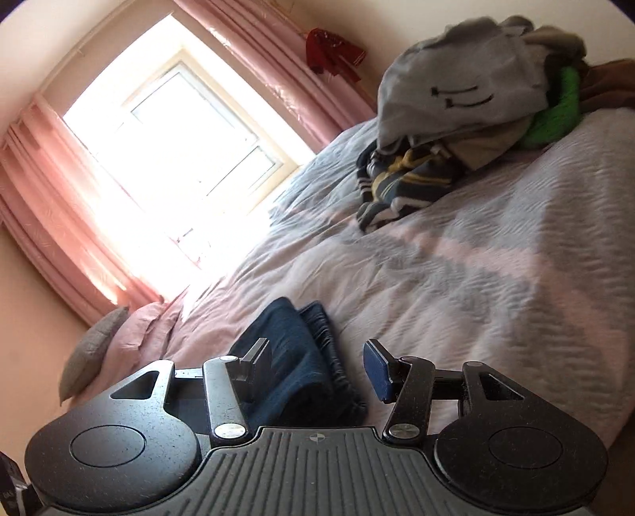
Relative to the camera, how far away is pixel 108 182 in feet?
5.27

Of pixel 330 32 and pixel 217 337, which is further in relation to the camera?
pixel 330 32

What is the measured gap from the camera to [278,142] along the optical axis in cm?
245.9

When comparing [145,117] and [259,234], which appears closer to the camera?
[259,234]

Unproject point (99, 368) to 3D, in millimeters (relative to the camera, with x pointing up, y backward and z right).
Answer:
(-336, -832, -782)

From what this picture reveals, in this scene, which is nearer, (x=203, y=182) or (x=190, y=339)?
(x=190, y=339)

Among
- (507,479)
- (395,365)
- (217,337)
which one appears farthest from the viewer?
(217,337)

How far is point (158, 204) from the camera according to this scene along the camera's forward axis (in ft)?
7.34

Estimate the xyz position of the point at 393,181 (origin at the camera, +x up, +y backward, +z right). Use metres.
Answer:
(0.135, -0.400, 0.112)

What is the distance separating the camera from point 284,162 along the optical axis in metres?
2.60

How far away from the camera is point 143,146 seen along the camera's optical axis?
2.13 metres

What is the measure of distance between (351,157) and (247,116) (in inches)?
76.38

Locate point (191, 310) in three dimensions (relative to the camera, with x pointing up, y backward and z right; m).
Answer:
(-0.136, -1.080, -0.477)

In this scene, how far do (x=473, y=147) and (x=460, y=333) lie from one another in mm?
232

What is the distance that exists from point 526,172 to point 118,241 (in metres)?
2.13

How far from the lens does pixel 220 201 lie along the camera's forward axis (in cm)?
255.3

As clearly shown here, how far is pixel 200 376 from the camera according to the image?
3.43 inches

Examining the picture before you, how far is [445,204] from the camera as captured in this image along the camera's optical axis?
13.49 inches

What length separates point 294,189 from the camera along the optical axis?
119.3cm

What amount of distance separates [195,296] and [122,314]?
0.34 meters

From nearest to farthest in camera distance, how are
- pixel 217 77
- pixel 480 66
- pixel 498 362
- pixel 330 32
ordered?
pixel 498 362 < pixel 480 66 < pixel 330 32 < pixel 217 77

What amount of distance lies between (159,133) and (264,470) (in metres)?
2.87

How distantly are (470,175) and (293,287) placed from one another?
1.050 ft
